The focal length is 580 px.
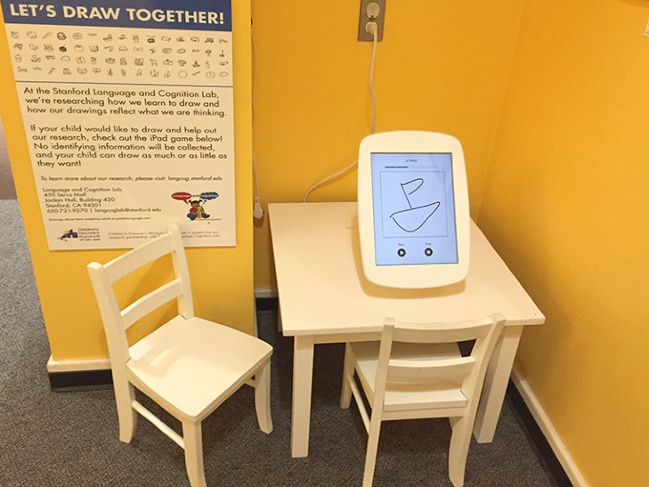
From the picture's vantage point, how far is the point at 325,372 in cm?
229

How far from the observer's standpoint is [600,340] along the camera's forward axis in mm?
1657

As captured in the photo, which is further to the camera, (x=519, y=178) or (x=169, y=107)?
(x=519, y=178)

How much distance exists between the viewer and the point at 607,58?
5.26 feet

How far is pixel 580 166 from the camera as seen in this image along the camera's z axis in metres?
1.73

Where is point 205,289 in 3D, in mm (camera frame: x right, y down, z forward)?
(-414, 161, 1993)

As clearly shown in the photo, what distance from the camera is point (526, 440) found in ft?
6.60

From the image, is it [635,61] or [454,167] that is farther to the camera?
[454,167]

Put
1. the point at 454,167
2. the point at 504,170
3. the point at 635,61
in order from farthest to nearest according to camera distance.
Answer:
the point at 504,170
the point at 454,167
the point at 635,61

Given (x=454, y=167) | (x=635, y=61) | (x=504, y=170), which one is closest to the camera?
(x=635, y=61)

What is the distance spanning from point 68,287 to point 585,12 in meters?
1.82

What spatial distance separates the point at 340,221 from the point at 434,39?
728 millimetres

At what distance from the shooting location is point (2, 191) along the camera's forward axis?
3528 millimetres

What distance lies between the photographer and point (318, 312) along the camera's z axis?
166 cm

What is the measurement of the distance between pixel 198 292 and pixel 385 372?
2.55ft

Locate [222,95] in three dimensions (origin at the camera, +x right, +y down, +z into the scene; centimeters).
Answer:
(-29, -42, 162)

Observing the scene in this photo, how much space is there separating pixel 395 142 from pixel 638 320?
0.83 m

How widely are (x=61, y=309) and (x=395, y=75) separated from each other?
4.68 feet

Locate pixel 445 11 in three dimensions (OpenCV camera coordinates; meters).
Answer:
(0.42, -0.81, 2.00)

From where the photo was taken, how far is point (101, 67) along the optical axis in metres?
1.54

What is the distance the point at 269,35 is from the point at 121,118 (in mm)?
633

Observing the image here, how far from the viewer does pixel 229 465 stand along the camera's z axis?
6.15ft
